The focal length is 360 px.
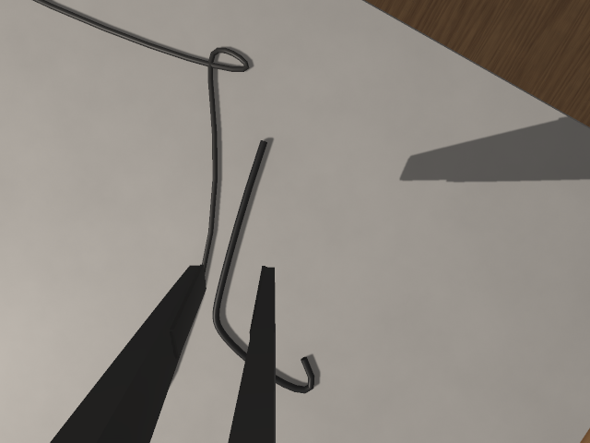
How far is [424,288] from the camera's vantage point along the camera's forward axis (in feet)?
0.876

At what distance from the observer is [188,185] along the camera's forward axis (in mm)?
269

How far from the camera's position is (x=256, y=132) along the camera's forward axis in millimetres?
264

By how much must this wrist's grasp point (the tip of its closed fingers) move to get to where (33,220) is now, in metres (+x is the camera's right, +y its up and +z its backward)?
(-0.170, 0.027, -0.106)

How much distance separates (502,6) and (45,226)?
1.160 m

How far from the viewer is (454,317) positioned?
0.878 ft

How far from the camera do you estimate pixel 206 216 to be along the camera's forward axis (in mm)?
270

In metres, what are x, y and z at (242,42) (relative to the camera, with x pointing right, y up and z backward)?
(-0.037, 0.128, -0.260)

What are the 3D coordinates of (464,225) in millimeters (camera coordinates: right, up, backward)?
(123, -3, -263)

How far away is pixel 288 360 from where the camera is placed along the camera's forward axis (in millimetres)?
275

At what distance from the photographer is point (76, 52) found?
0.265m

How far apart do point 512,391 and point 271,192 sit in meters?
0.233

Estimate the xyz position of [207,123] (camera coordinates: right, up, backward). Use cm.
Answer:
(-6.4, 7.2, -26.5)

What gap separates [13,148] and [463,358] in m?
0.372

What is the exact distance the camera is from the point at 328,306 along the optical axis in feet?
0.889

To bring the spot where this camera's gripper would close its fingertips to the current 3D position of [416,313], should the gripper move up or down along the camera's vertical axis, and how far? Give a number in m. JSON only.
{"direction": "down", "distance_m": 0.042}

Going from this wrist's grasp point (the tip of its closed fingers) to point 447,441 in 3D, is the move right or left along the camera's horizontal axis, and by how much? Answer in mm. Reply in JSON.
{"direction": "right", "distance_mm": 145}

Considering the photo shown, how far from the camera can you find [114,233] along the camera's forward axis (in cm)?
27.3

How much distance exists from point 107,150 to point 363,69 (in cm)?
19.7

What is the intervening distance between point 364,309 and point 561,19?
3.676 feet

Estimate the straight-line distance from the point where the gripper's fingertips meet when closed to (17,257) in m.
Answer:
0.214

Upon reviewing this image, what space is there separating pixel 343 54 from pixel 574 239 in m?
0.213
